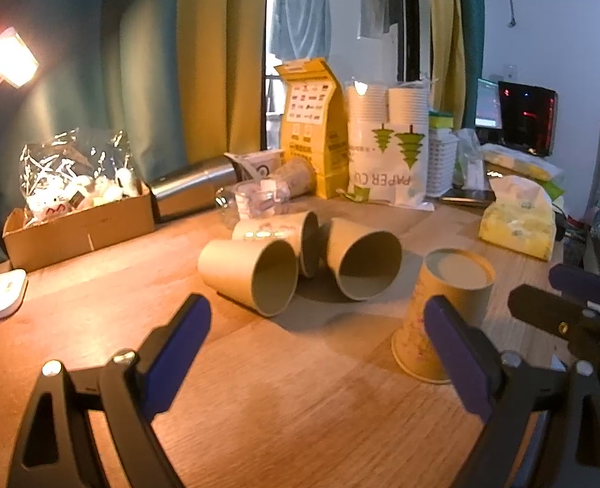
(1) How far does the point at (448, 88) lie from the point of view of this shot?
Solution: roughly 100.5 cm
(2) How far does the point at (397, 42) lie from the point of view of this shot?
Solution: roughly 101.8 cm
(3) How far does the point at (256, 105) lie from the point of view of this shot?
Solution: roughly 52.3 cm
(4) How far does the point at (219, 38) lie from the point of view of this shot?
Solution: roughly 38.9 cm
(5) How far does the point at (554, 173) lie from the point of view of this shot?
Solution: roughly 39.3 cm
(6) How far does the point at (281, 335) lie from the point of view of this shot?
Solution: roughly 23.8 cm
